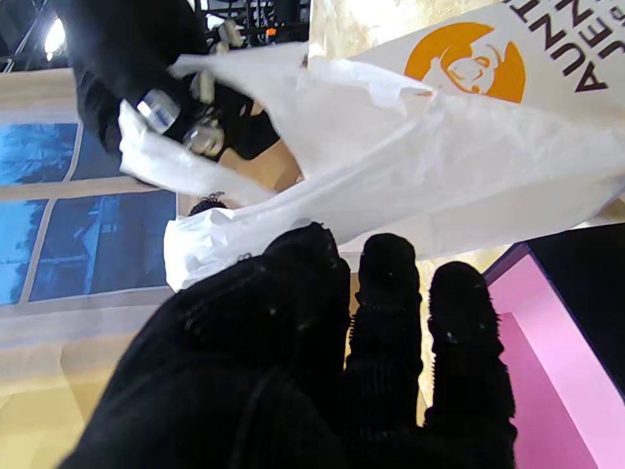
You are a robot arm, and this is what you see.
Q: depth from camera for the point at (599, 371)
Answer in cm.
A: around 24.7 centimeters
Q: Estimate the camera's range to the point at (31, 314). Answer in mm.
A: around 483 millimeters
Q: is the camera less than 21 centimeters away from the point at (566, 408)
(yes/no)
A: no
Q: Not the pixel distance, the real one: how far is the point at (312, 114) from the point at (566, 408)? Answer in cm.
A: around 28.3 centimeters
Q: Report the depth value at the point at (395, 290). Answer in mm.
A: around 112 millimeters
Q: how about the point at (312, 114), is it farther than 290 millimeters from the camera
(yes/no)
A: no
